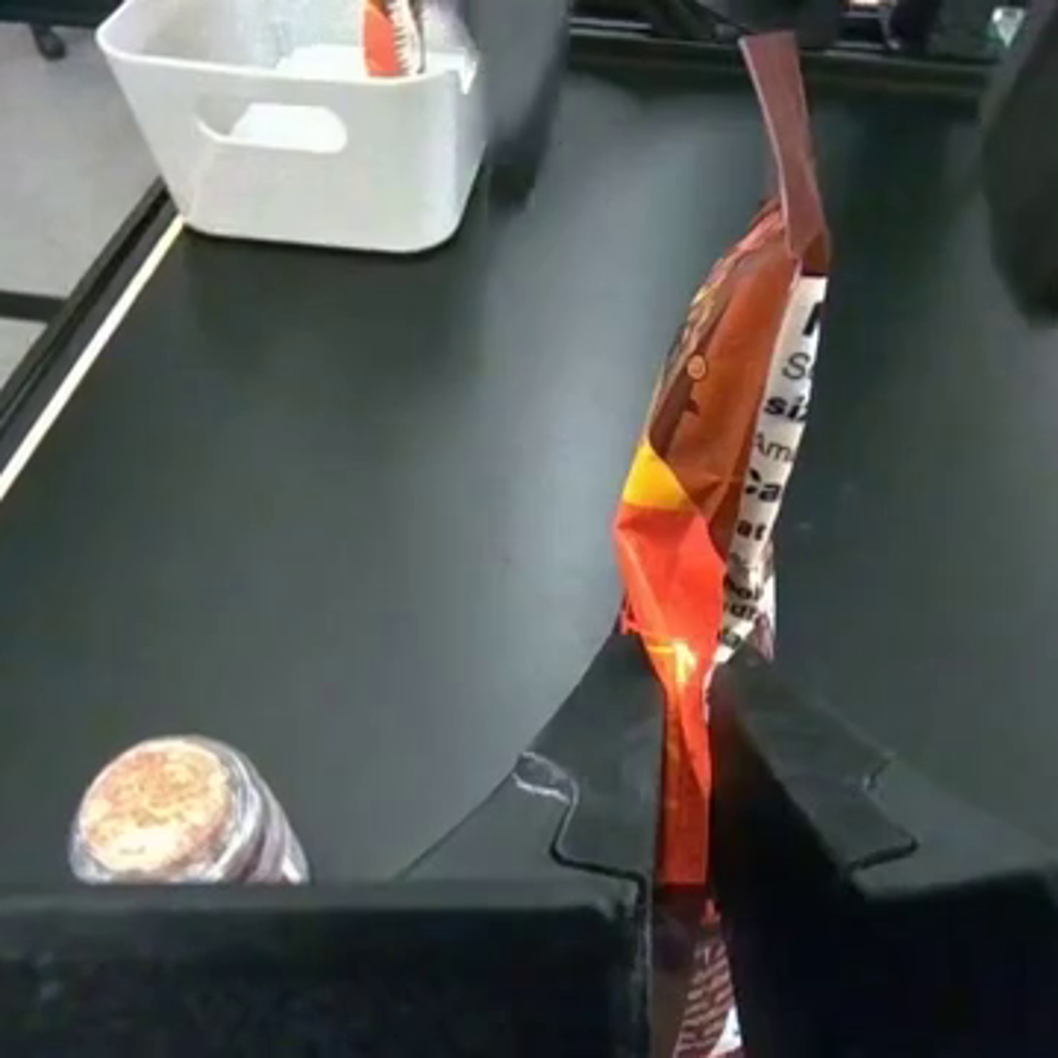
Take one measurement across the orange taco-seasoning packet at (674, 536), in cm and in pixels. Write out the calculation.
True size ≈ 1.6 cm
Opposite edges: (614, 530), (769, 547)
Apparent size = √((769 - 614)² + (547 - 530)²) = 156 px
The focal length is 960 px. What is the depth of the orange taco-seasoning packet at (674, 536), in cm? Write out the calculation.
Depth = focal length × true size / apparent size = 960 × 1.6 / 156 = 9.8 cm
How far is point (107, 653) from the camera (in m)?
0.28
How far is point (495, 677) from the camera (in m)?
0.28
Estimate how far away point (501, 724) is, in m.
0.27
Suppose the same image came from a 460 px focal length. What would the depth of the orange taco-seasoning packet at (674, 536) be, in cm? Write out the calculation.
Depth = focal length × true size / apparent size = 460 × 1.6 / 156 = 4.7 cm
